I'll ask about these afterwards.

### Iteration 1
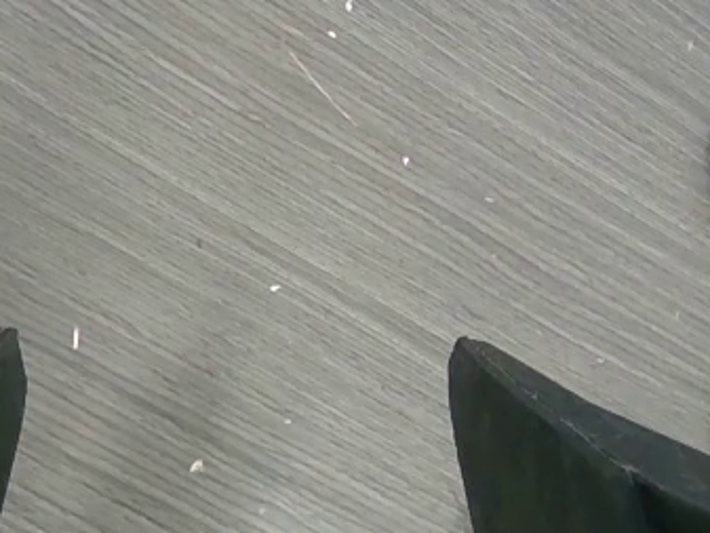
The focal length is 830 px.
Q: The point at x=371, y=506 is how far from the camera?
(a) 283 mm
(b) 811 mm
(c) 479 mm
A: (a) 283 mm
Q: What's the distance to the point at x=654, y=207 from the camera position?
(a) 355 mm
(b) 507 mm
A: (a) 355 mm
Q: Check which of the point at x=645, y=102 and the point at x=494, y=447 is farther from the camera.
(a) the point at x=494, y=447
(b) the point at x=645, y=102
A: (b) the point at x=645, y=102
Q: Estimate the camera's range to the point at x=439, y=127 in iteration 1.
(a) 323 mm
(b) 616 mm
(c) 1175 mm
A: (a) 323 mm

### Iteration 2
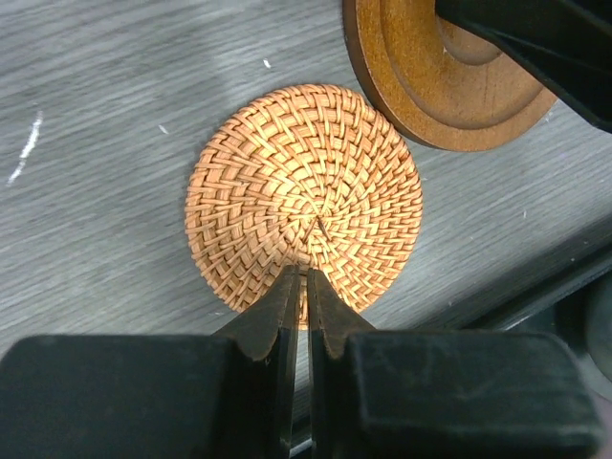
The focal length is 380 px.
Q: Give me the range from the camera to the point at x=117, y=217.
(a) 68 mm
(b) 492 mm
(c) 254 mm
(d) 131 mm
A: (d) 131 mm
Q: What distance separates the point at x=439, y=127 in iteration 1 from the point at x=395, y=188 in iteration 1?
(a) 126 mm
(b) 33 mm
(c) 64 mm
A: (b) 33 mm
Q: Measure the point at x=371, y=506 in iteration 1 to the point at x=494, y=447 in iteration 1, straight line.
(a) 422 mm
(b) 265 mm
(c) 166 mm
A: (c) 166 mm
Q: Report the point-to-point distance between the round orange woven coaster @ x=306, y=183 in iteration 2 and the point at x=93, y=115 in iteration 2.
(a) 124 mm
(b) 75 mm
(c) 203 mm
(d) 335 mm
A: (b) 75 mm
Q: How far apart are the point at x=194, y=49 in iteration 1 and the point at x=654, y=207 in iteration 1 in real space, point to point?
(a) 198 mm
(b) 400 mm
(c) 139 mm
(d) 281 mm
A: (a) 198 mm
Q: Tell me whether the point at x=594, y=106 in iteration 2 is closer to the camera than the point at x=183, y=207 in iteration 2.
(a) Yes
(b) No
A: (a) Yes
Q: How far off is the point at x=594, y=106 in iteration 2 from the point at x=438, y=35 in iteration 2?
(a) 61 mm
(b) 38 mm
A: (a) 61 mm
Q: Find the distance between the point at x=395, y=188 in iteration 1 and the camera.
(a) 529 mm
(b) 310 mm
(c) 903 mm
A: (b) 310 mm
